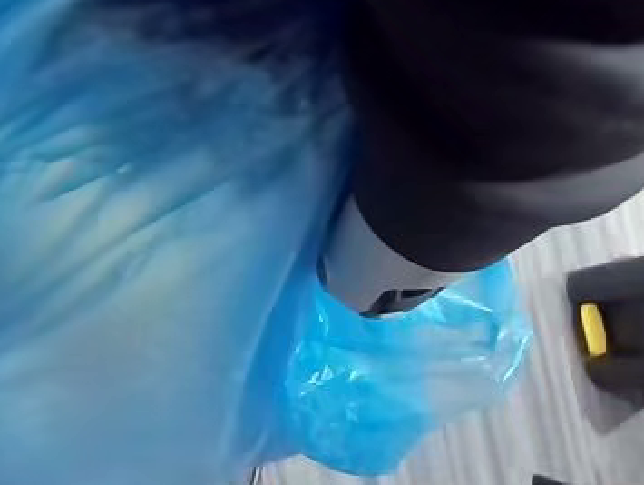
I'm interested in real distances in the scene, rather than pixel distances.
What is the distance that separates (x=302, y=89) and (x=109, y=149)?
0.154 feet

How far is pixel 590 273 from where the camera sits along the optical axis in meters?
1.214

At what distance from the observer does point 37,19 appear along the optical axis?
12.6 centimetres

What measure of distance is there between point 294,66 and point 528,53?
0.069 m

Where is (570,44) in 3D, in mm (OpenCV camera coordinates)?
(30, -24, 63)

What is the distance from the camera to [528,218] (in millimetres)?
88

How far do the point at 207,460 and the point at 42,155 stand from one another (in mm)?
131

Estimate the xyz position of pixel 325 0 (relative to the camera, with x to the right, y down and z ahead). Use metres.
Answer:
(0.001, -0.055, 0.122)

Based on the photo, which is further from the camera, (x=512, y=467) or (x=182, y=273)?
(x=512, y=467)

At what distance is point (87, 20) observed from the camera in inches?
4.97

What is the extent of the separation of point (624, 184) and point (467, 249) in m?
0.029

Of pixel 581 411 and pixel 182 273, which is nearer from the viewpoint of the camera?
pixel 182 273

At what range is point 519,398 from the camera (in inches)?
39.61

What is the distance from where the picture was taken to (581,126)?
7.0 cm

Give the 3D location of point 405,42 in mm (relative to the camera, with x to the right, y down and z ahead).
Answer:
(12, -28, 73)

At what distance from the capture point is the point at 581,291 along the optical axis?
1.177 meters

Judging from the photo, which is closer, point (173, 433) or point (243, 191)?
point (243, 191)

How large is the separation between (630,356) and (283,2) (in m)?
1.364

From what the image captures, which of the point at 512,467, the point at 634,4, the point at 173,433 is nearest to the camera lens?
the point at 634,4

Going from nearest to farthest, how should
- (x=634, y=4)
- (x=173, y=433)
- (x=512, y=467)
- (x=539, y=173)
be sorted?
(x=634, y=4), (x=539, y=173), (x=173, y=433), (x=512, y=467)

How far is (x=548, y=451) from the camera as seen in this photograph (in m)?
1.031

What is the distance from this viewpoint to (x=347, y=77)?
90 mm

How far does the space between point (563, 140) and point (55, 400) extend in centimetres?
18.3
